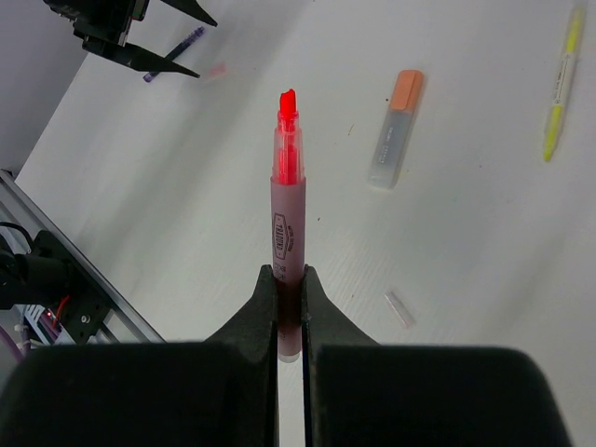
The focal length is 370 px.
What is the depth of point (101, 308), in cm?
44.8
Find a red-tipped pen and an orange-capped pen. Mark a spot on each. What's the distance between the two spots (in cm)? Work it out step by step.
Red-tipped pen: at (288, 209), depth ~ 10.9 cm
Orange-capped pen: at (395, 130), depth ~ 33.9 cm
Difference in the image plane ~ 12.6 cm
Depth difference = 33.9 - 10.9 = 23.0 cm
Total distance = sqrt(difference in the image plane**2 + depth difference**2) = sqrt(12.6**2 + 23.0**2) = 26.2 cm
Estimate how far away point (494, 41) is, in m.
0.331
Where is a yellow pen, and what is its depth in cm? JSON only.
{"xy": [559, 82], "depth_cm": 30.0}
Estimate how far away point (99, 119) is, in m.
0.560
